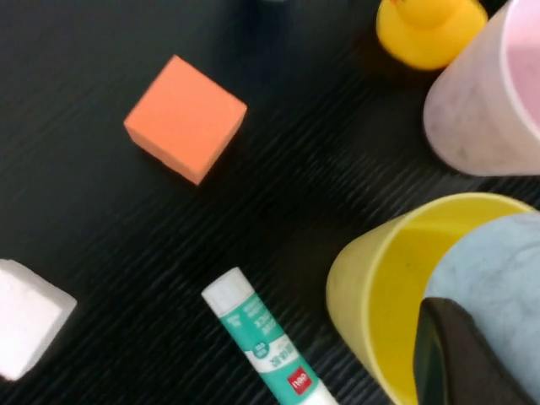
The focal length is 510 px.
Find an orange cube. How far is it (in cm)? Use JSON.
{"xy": [186, 118], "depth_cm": 22.8}
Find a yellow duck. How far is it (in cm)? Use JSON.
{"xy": [424, 33], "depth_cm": 26.3}
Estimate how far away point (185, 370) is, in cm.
24.8
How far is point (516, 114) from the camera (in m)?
0.197
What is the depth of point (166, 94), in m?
0.230
